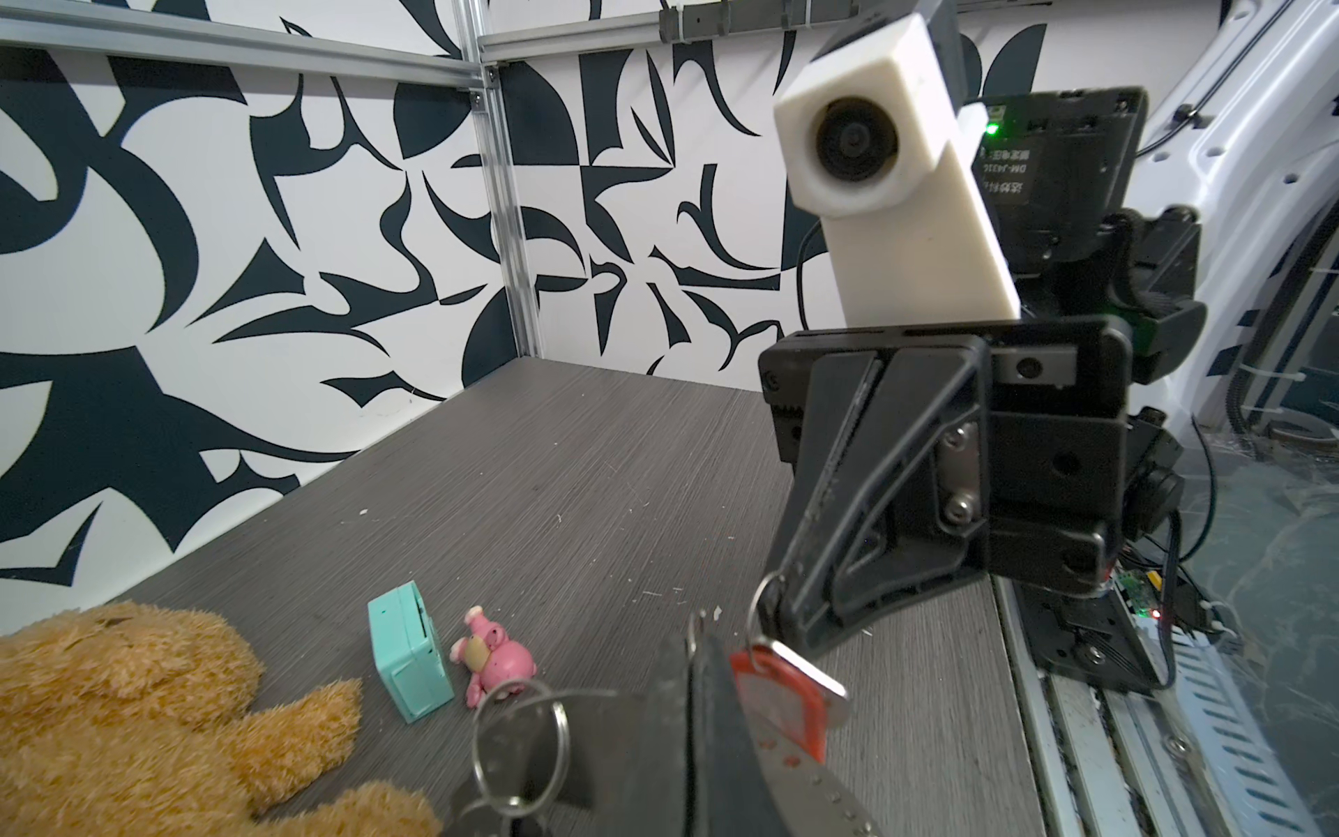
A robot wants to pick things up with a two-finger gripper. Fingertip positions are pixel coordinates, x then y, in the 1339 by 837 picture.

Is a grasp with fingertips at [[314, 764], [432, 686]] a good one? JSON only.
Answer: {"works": false, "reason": "finger_hits_object"}

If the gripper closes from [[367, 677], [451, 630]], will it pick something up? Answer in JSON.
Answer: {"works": true}

